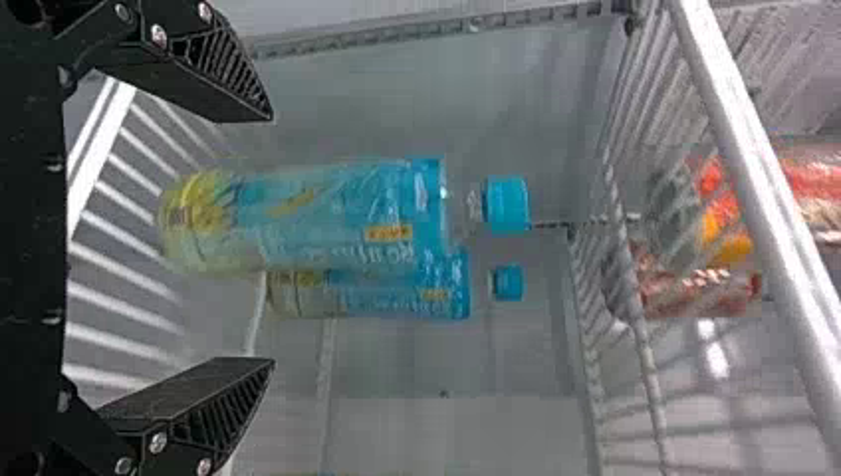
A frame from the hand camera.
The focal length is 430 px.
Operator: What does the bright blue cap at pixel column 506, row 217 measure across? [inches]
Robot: 0.9 inches
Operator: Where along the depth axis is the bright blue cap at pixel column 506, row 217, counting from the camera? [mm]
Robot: 230 millimeters
